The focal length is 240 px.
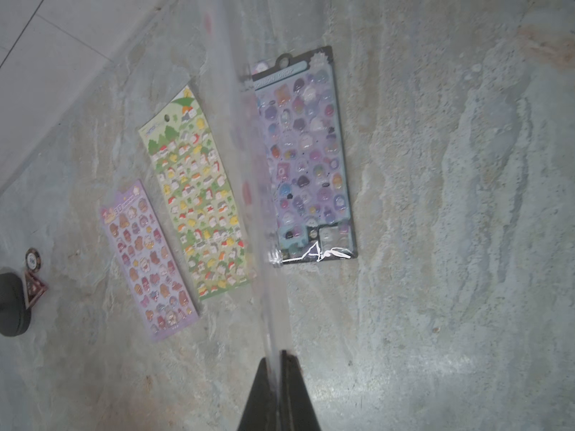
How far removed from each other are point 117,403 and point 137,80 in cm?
45.0

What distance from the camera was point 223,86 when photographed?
0.914ft

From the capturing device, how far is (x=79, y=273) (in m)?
0.372

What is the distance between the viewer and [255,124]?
265 millimetres

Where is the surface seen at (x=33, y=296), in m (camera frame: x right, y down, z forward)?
(-0.462, 0.137, 0.410)

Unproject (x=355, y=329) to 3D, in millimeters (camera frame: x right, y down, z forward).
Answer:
(67, 106, 239)

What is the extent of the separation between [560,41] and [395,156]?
126 millimetres

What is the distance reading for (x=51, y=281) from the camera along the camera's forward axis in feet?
1.303

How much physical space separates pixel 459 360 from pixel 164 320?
1.099 feet

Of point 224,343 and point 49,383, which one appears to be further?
point 49,383

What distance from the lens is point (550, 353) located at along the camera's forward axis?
0.193m

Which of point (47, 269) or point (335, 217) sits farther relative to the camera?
point (47, 269)

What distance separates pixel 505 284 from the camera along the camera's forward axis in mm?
201

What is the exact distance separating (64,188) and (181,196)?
238 millimetres

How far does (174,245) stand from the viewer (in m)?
0.308

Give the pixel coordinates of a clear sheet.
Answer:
(240, 149)

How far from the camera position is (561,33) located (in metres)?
0.190

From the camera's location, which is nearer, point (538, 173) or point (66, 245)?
point (538, 173)
